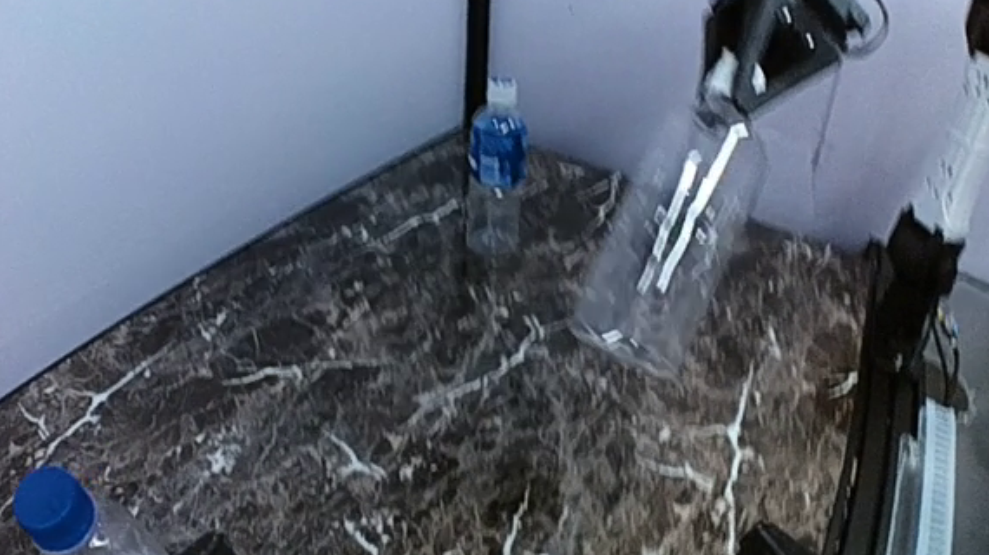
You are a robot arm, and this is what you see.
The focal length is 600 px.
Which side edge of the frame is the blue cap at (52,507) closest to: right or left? left
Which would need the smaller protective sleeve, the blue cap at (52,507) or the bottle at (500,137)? the blue cap
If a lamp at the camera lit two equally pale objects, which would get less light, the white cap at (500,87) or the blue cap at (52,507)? the white cap
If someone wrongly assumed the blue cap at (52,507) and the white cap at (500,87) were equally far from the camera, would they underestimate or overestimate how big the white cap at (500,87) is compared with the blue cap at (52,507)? underestimate
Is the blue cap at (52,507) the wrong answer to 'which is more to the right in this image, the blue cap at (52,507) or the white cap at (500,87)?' yes
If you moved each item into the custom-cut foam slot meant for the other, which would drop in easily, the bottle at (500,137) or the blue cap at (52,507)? the blue cap
